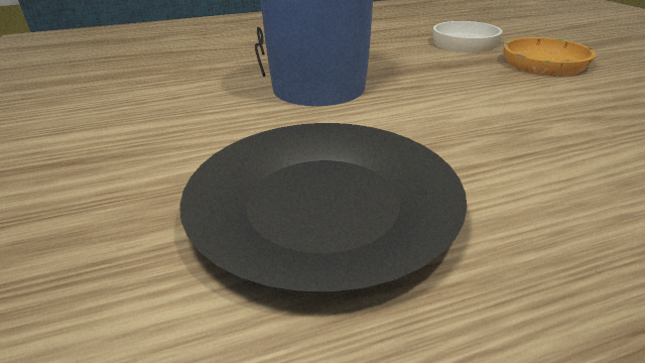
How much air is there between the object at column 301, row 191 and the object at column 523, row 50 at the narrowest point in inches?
roughly 9 inches
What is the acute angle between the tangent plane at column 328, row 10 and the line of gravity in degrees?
roughly 1 degree
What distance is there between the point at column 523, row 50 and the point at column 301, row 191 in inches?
roughly 15 inches
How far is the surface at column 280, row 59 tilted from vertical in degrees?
roughly 3 degrees
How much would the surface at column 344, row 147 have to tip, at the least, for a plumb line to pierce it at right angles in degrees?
roughly 22 degrees
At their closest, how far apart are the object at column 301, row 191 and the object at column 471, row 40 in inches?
roughly 10 inches
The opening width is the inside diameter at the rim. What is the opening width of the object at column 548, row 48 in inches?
roughly 3 inches
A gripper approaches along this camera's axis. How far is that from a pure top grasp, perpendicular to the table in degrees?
roughly 56 degrees
